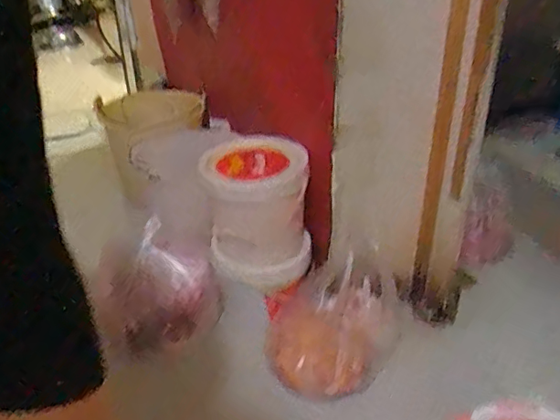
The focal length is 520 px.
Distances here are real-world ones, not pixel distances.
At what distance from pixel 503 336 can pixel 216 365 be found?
3.022 ft

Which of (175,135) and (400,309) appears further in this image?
(175,135)

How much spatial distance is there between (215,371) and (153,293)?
0.233 metres

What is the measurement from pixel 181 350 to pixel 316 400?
32.7cm

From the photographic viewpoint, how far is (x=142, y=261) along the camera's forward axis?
123.2cm

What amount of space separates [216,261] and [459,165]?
2.029 feet

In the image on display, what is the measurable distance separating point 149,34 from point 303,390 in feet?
5.139

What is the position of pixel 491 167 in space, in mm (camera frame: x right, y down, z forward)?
(651, -131, 1628)

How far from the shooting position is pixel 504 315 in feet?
5.283

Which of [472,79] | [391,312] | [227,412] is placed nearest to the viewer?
[472,79]

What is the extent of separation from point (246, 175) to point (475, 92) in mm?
505

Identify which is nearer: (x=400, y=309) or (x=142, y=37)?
(x=400, y=309)

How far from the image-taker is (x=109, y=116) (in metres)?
1.653

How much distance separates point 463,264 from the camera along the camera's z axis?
1.485m

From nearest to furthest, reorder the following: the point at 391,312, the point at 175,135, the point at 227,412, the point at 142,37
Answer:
the point at 227,412 < the point at 391,312 < the point at 175,135 < the point at 142,37

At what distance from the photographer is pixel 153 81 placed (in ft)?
7.260

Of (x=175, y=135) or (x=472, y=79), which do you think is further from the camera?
(x=175, y=135)

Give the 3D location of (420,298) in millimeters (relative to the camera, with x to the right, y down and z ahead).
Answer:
(344, 217, 1290)

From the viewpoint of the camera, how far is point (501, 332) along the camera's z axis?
5.248 feet

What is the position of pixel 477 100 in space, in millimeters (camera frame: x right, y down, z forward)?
(402, -223, 1077)

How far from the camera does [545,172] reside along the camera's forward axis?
4.686 feet

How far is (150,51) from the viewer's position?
2115 mm

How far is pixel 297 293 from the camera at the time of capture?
120.7cm
